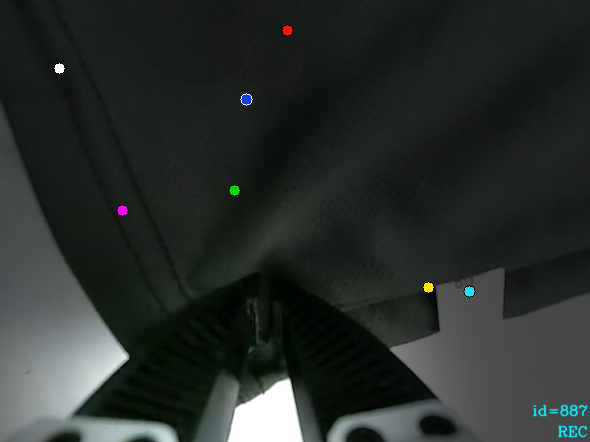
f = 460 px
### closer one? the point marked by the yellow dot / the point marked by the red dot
The point marked by the red dot.

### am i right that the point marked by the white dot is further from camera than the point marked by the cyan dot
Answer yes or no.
No.

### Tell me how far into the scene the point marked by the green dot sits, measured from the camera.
118 mm.

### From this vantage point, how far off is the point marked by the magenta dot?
118 mm.

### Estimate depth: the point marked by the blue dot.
110 mm.

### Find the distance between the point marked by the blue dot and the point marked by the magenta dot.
43 mm.

